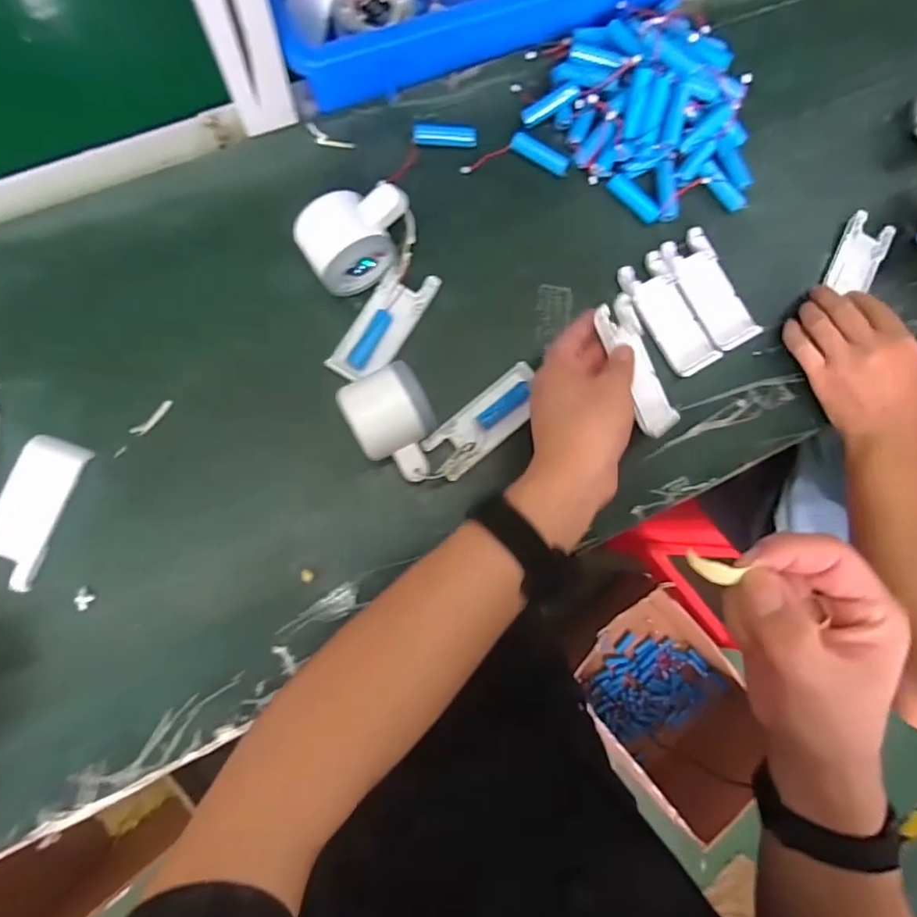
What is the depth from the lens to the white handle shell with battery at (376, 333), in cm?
44.9
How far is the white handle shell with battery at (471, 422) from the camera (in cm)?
43.1
